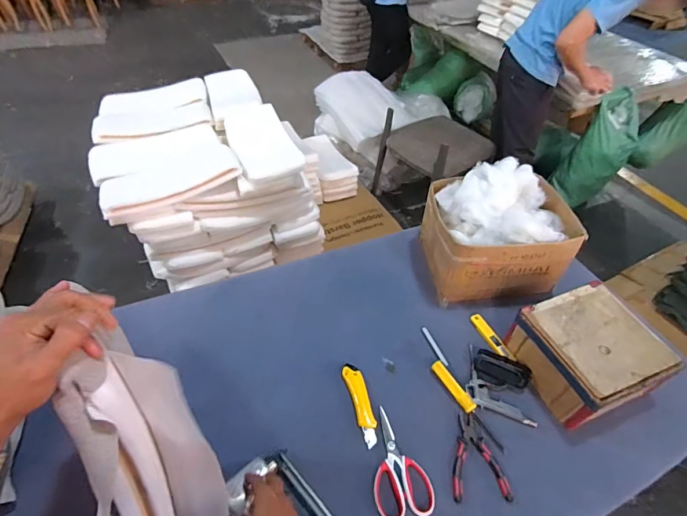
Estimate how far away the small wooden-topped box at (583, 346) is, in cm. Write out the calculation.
Edges: (540, 398), (650, 328)
Physical size parallel to the image plane ≈ 26.7 cm
Size in the image = √((650 - 540)² + (398 - 328)²) = 130 px
Focal length ≈ 390 px
Depth = focal length · physical size / size in the image = 390 · 26.7 / 130 = 80.1 cm
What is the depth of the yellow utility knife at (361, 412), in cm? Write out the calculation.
Edges: (347, 363), (375, 445)
Physical size parallel to the image plane ≈ 17.3 cm
Size in the image = √((375 - 347)² + (445 - 363)²) = 87 px
Depth = focal length · physical size / size in the image = 390 · 17.3 / 87 = 77.6 cm
